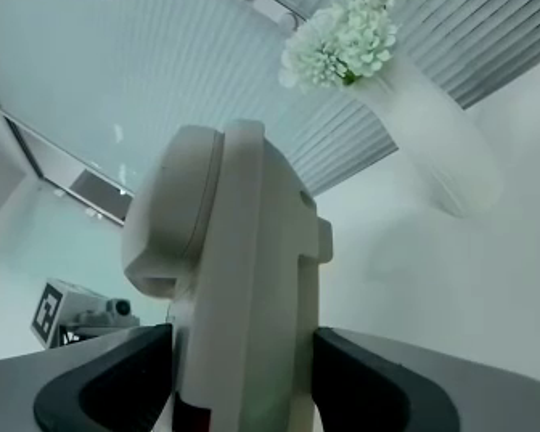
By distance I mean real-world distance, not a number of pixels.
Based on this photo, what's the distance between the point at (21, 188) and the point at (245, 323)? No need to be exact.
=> 260 centimetres
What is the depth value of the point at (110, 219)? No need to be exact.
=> 185 centimetres
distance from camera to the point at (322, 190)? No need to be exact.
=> 73 centimetres
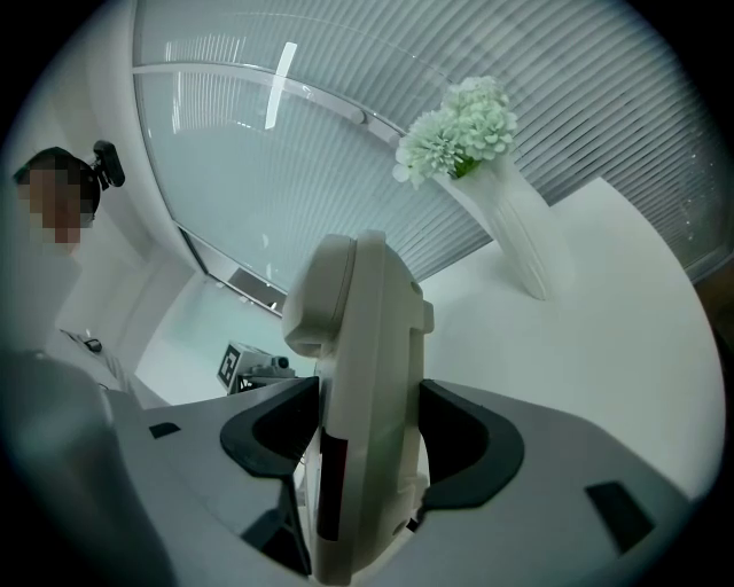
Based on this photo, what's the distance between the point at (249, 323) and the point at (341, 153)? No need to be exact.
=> 197 centimetres
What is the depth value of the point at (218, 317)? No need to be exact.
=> 157 centimetres
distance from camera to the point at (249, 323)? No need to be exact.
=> 170 centimetres
